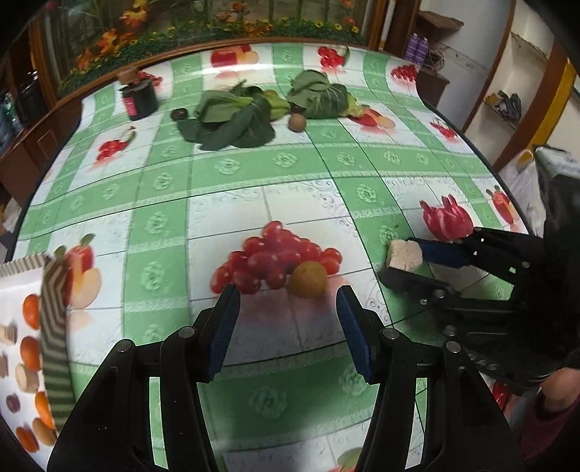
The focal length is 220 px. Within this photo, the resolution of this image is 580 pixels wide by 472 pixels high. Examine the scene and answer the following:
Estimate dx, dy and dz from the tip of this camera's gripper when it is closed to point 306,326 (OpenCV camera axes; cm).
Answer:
(1.2, 2.3, 0.7)

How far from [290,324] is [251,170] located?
144 mm

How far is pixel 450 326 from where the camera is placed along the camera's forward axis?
91mm

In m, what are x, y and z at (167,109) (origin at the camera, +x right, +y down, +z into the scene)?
(-0.193, -0.205, 0.279)

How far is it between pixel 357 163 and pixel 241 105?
148 millimetres

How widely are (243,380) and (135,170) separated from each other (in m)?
0.234

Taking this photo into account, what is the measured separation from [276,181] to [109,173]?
206mm

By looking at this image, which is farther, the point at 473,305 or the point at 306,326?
the point at 306,326

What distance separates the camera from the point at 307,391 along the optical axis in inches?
4.52

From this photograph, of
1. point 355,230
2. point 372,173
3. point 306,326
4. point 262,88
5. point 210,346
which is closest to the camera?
point 210,346

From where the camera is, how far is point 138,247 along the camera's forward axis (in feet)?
0.507

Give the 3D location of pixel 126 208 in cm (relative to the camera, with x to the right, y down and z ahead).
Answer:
(-15.5, -2.8, 17.3)

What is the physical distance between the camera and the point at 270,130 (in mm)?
247

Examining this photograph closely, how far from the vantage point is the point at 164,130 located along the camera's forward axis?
24.4 cm

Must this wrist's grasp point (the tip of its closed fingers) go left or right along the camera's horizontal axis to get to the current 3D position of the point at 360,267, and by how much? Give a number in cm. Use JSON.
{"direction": "right", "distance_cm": 5.6}

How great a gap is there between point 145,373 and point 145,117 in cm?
36.4

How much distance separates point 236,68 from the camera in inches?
12.75

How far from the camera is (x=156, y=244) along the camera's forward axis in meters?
0.158

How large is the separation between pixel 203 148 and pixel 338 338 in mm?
224

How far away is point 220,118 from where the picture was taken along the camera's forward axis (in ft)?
0.712

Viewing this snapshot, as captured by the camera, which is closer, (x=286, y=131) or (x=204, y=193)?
(x=204, y=193)

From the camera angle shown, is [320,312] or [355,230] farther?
[355,230]

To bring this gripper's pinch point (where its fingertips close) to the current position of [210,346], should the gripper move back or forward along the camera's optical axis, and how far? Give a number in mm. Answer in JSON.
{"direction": "back", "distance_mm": 58}

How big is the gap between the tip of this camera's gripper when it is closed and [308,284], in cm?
1.5

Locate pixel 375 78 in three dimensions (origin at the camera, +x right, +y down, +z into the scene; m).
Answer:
(0.192, -0.347, 0.371)

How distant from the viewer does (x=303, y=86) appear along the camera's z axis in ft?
0.851

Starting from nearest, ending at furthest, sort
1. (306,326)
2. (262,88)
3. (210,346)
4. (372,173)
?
(210,346)
(306,326)
(372,173)
(262,88)
